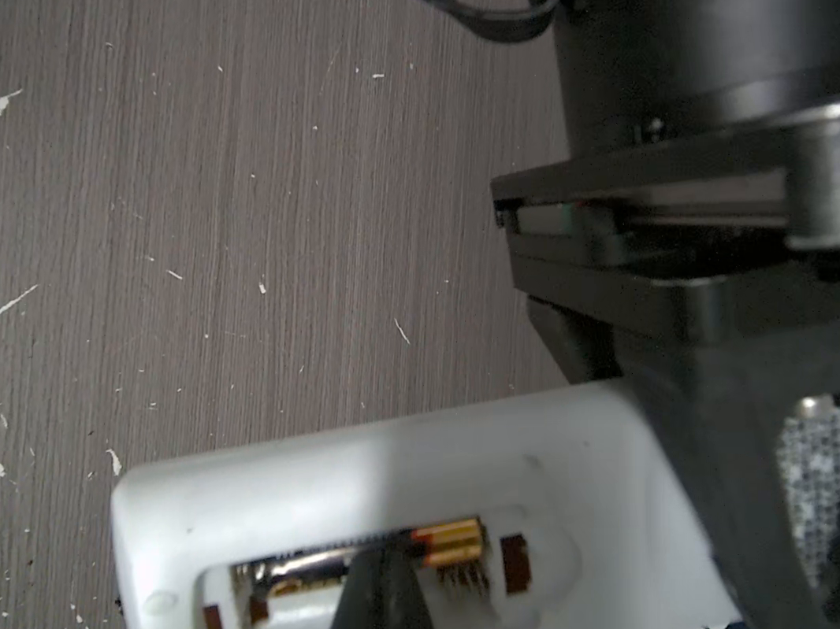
How far must the arm move sideways so the gripper is aligned with the white remote control at (317, 484)? [cm] Positive means right. Answer: -1
